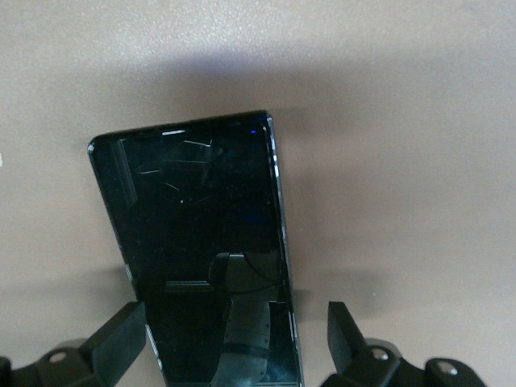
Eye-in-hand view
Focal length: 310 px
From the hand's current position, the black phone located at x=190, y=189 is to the left.
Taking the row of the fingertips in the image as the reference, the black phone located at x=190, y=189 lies above it.
